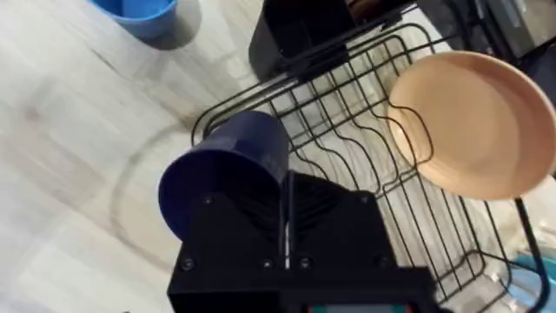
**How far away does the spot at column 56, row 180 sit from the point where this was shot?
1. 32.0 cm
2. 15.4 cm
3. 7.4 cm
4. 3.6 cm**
1

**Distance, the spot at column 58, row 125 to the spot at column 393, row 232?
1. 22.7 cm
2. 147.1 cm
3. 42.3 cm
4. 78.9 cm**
3

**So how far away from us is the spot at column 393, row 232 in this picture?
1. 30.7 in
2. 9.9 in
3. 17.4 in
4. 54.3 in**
3

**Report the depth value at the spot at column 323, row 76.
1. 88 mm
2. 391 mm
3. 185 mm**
2

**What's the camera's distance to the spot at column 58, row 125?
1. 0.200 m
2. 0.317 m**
2

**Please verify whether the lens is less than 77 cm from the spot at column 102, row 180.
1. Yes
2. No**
1

